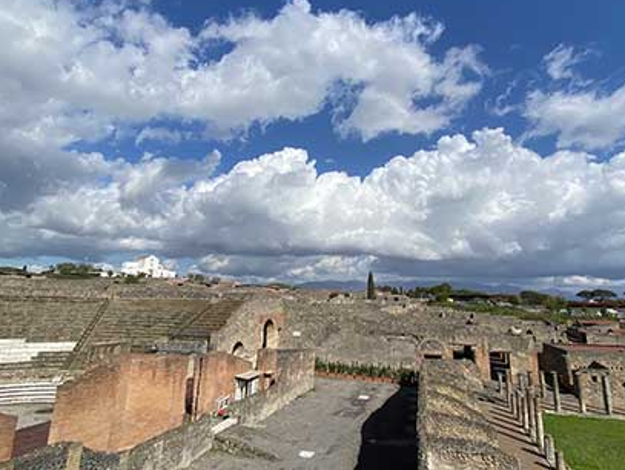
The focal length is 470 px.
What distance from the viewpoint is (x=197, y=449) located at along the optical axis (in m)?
14.9

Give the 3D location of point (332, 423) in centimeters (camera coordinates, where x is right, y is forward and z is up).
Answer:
(85, 1966, -758)

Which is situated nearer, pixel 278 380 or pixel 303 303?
pixel 278 380

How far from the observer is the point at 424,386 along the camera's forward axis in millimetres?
18445

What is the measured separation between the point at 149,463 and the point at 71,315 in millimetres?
22999

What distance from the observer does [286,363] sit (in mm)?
23013

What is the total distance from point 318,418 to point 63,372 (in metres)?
14.6

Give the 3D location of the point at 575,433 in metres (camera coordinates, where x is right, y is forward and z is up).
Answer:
(11.38, 20.56, -8.60)

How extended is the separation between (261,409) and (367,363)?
12.6m

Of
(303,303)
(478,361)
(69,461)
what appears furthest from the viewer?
(303,303)

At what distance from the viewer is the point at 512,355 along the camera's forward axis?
32.1 meters

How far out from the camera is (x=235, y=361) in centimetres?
2179

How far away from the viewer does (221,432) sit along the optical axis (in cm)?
1641

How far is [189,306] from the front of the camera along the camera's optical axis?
3256cm

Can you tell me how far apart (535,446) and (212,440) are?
38.9ft

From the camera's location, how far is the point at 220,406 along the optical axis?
20094mm

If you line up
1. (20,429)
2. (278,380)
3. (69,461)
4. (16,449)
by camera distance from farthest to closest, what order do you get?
1. (278,380)
2. (20,429)
3. (16,449)
4. (69,461)

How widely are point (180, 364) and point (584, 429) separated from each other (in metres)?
17.9

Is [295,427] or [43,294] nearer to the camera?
[295,427]

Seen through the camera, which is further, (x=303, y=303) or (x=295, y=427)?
(x=303, y=303)

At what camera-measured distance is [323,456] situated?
1559cm

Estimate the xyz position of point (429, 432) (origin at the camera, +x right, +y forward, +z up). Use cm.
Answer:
(315, 1292, -528)

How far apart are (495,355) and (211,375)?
80.7ft
